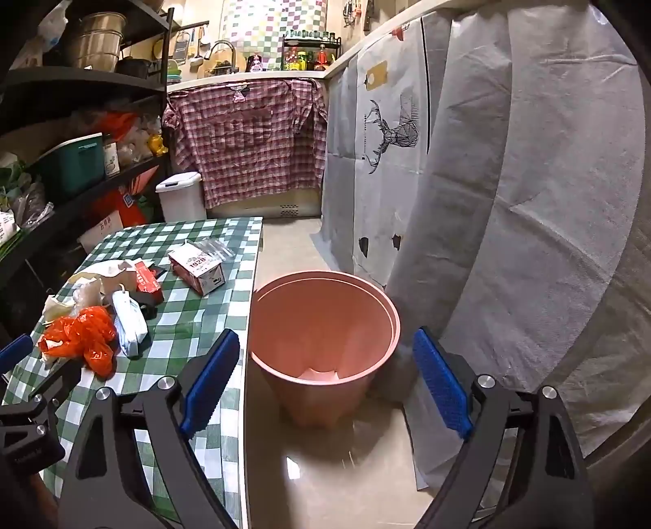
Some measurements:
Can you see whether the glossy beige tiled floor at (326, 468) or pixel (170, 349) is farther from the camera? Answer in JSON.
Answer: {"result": "glossy beige tiled floor at (326, 468)"}
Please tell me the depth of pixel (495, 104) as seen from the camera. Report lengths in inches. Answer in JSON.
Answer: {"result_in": 7.9}
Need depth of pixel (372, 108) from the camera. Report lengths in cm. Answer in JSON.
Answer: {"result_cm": 49.5}
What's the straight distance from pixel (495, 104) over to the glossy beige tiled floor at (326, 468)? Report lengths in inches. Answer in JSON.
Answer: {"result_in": 26.2}
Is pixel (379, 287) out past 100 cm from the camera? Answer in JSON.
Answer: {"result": false}
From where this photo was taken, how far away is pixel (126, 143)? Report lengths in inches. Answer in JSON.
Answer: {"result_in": 27.1}
